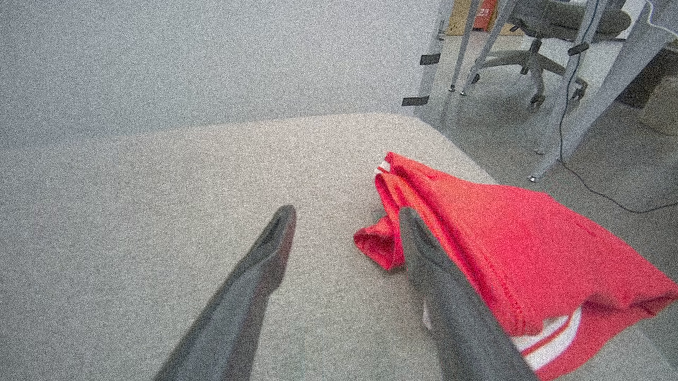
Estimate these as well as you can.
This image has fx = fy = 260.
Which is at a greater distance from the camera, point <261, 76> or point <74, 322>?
The farther one is point <261, 76>.

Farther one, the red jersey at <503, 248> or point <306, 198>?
The more distant is point <306, 198>.

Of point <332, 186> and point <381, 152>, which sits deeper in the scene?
Point <381, 152> is further.

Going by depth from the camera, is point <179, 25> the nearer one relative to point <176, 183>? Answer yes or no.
No.

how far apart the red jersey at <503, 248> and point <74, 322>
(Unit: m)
They're about 0.261 metres apart.

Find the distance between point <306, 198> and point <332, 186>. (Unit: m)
About 0.032 metres, straight-line.

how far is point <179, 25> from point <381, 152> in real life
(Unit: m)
Estimated: 0.410 metres.

